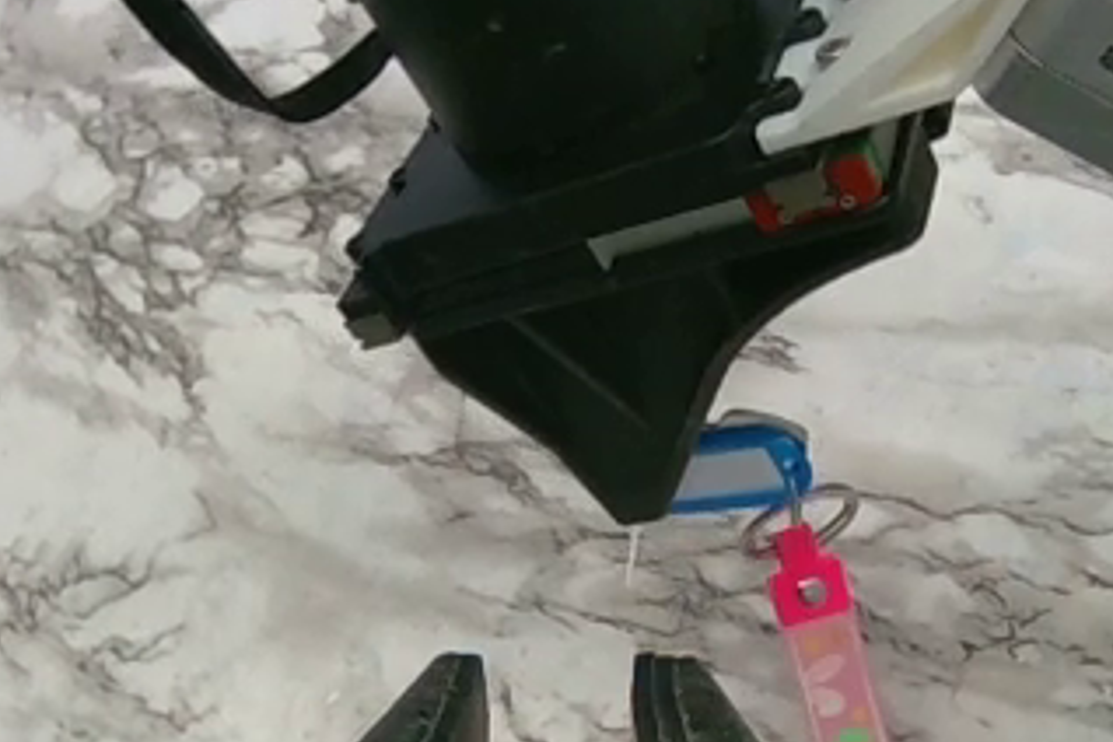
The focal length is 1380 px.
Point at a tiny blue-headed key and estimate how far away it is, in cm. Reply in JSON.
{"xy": [750, 460], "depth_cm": 29.9}
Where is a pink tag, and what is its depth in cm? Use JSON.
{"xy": [813, 607], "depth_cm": 33.4}
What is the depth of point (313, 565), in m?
0.427
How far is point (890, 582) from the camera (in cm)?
38.6
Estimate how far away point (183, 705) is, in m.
0.411
